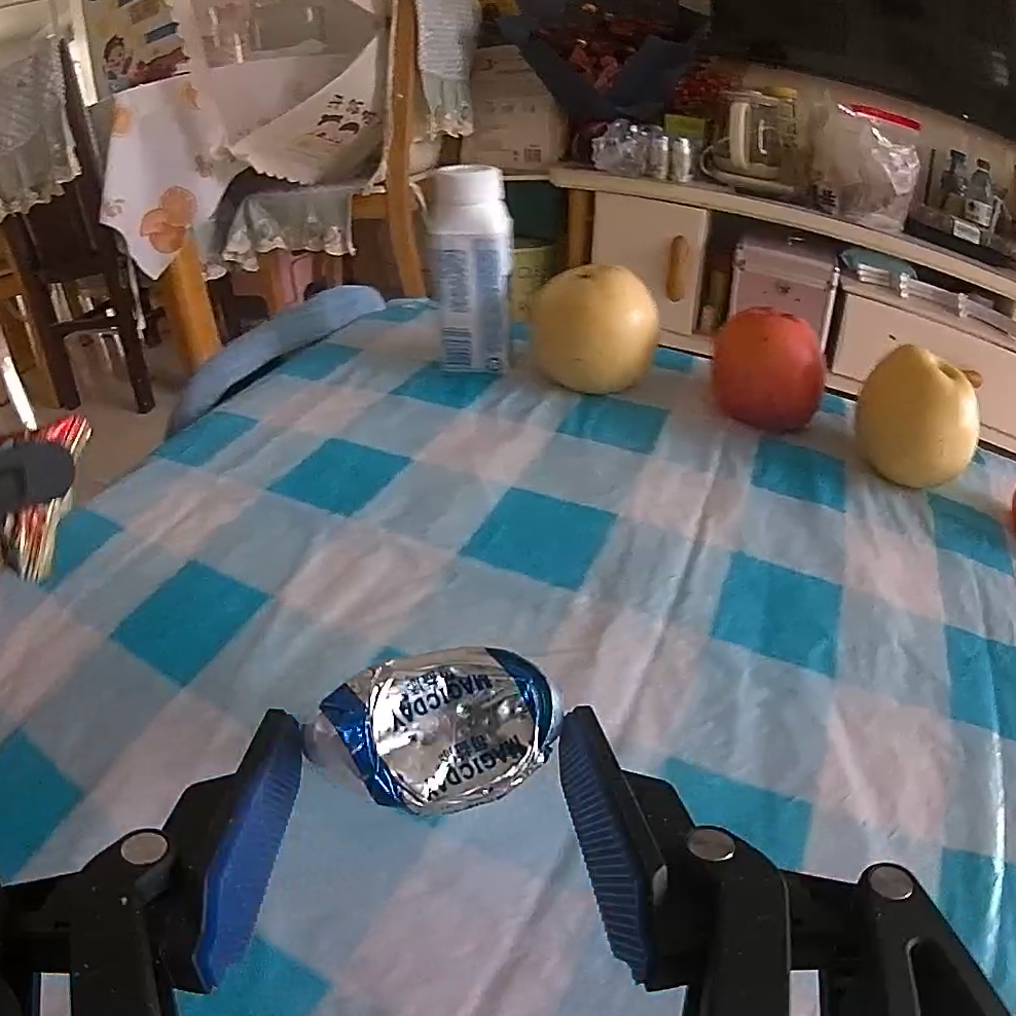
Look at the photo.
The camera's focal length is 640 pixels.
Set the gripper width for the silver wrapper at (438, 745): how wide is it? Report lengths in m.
0.041
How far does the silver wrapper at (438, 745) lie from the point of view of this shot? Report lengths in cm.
10.9
